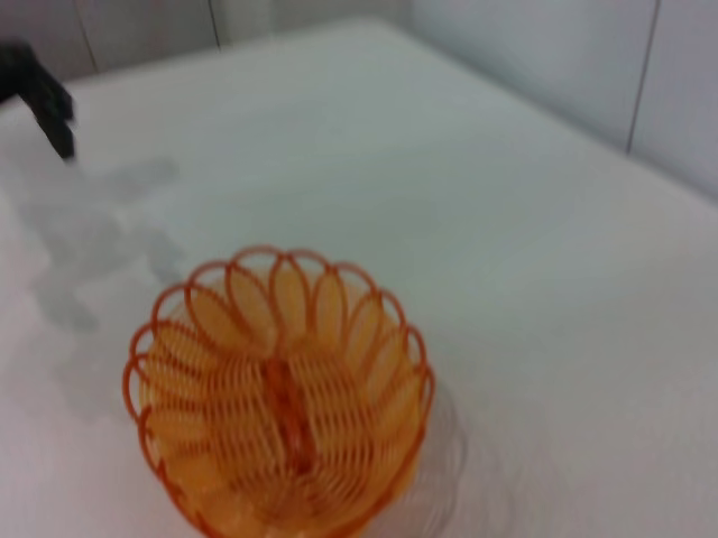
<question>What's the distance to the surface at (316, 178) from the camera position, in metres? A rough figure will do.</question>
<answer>I'd estimate 0.57 m.</answer>
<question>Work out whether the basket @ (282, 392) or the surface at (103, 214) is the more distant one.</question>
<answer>The surface at (103, 214), I'd say.</answer>
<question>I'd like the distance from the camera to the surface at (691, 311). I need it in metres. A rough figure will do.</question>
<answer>0.42 m or so.</answer>
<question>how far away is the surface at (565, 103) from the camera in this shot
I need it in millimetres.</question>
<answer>Depth: 635 mm.</answer>
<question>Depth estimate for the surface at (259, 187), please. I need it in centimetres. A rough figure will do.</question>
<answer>Maybe 56 cm.</answer>
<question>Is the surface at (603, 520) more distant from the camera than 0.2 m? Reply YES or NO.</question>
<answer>YES.</answer>
